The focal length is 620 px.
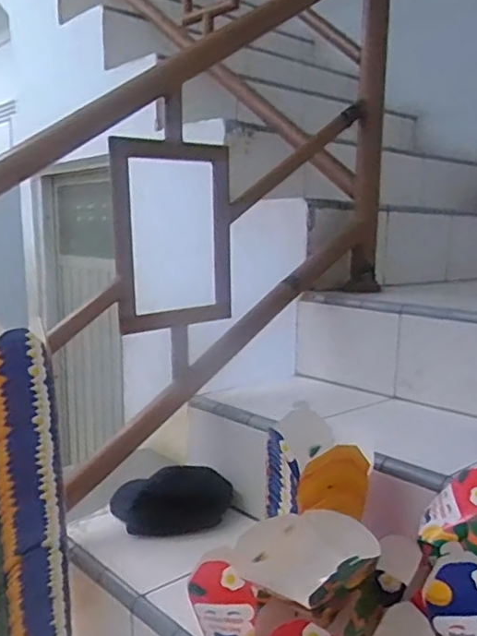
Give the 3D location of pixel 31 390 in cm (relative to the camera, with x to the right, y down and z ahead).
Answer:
(-27.7, 9.7, 82.7)

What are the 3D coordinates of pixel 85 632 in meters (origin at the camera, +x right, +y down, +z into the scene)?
(-0.252, 0.516, 0.977)

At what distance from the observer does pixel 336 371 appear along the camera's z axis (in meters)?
1.324

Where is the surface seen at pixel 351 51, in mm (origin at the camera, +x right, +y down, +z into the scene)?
(248, -584, 1415)

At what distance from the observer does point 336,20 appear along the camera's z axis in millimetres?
1443

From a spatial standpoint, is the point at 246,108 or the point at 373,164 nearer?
the point at 373,164

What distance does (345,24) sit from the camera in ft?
4.693

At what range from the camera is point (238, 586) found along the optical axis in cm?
72.4

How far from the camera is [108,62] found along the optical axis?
6.635 feet

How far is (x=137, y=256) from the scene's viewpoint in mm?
1209

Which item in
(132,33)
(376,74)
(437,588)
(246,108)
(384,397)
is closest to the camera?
(437,588)

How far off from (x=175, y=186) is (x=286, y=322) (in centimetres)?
40.2

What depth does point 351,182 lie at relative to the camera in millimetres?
1428

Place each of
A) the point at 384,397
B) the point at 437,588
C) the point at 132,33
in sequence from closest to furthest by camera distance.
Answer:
the point at 437,588 < the point at 384,397 < the point at 132,33

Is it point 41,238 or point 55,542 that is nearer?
point 55,542

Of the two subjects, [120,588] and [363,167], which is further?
[363,167]

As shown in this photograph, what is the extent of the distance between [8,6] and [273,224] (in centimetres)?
170.6

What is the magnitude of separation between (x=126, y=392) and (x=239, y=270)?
32.66 inches

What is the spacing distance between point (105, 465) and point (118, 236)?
40.7cm

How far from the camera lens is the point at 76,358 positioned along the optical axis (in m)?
2.382

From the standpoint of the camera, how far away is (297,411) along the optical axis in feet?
2.817

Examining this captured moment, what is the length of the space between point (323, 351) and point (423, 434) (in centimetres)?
27.3

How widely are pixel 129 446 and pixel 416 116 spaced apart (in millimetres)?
1936
